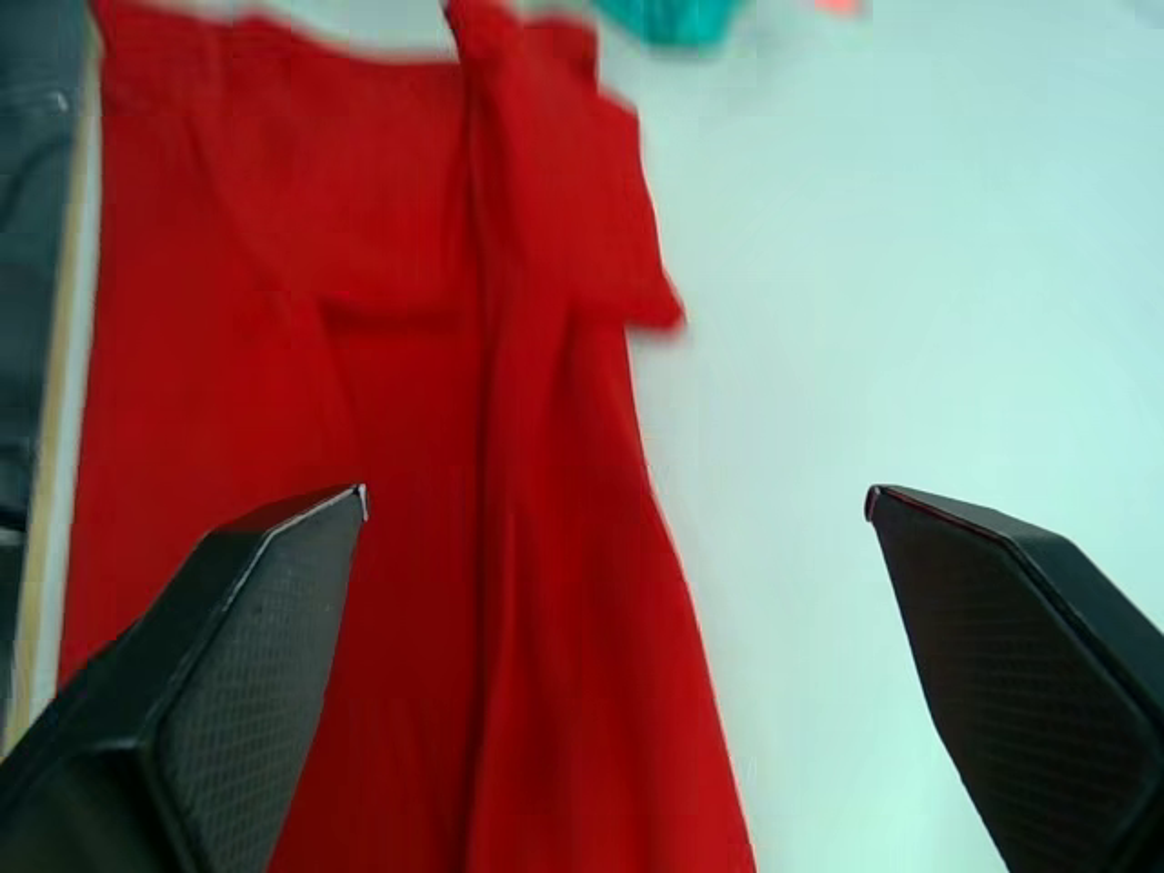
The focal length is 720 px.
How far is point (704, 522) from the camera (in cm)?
22.1
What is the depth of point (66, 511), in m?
0.191
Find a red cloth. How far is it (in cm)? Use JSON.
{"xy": [382, 268], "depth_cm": 24.7}
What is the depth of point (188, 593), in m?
0.065
